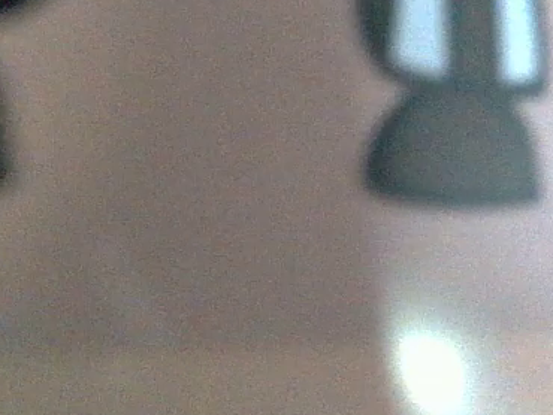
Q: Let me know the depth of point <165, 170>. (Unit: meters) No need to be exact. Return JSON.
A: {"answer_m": 0.10}
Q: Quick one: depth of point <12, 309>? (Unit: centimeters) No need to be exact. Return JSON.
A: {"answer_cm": 9}
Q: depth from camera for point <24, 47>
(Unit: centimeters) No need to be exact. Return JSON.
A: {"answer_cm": 9}
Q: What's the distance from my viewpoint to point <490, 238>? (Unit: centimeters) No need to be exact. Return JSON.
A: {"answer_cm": 13}
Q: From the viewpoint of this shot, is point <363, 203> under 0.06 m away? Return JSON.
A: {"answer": false}
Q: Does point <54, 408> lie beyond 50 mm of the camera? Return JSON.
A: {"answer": true}
